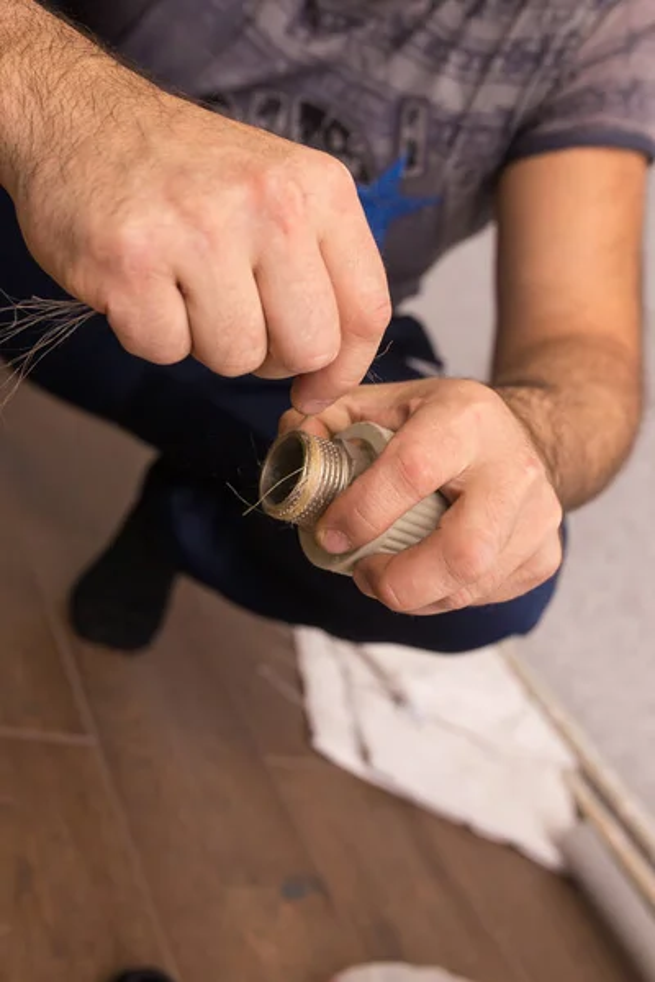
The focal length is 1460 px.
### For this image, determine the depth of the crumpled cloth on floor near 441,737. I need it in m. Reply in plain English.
Looking through the camera, the crumpled cloth on floor near 441,737 is about 1.51 m away.

